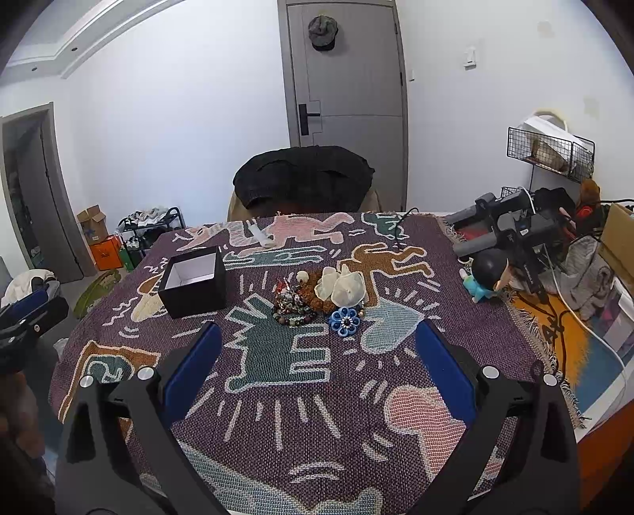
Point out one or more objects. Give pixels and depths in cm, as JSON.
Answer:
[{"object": "small blue figurine", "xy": [485, 277], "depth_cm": 29.7}, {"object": "patterned tablecloth", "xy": [301, 399], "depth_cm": 23.5}]

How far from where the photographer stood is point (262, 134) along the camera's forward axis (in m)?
1.62

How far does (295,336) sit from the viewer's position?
319 mm

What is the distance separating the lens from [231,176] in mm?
1771

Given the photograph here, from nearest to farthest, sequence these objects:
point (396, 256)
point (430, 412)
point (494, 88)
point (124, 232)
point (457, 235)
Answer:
1. point (430, 412)
2. point (396, 256)
3. point (457, 235)
4. point (494, 88)
5. point (124, 232)

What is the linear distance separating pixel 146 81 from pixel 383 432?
241.9cm

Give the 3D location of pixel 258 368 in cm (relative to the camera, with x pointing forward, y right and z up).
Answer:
(27.5, -7.4, -14.3)

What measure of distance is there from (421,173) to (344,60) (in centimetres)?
100.2

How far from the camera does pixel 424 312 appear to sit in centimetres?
33.1

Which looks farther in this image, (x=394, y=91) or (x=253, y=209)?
(x=394, y=91)

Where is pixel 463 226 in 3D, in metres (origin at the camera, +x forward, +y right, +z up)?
(0.525, 0.362, 0.066)

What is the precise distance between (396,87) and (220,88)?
4.313 ft

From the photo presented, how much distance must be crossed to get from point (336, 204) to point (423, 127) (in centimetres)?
109.5

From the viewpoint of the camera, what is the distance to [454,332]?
0.29 metres

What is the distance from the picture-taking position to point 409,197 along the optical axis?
181.1 centimetres

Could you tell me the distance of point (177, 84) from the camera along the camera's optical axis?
1.33 meters

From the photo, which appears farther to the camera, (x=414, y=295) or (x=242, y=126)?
(x=242, y=126)

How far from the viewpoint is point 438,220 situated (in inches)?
22.88
